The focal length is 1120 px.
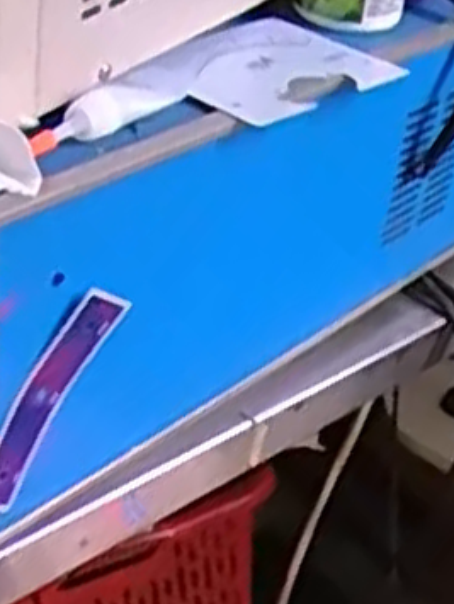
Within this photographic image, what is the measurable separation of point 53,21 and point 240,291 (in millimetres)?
161

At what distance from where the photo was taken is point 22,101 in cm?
37.0

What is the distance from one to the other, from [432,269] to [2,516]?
30.3cm

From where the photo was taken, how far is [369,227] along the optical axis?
21.26 inches

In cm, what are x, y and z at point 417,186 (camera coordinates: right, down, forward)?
(9.4, -5.7, 55.2)

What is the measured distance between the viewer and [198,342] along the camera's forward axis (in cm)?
48.2

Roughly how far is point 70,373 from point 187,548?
0.661m

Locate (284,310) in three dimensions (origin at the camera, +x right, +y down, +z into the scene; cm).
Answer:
(2.7, 0.4, 51.9)

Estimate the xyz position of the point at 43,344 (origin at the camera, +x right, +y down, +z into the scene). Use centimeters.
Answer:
(-6.3, 1.5, 38.6)

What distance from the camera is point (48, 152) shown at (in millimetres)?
362

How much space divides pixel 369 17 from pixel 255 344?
0.157 m

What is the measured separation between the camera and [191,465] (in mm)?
496

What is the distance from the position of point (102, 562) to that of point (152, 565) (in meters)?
0.065

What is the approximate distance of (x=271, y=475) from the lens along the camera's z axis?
1.072m

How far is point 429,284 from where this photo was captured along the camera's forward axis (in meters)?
0.613

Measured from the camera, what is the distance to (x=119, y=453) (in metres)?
0.456

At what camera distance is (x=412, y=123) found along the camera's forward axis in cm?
52.5
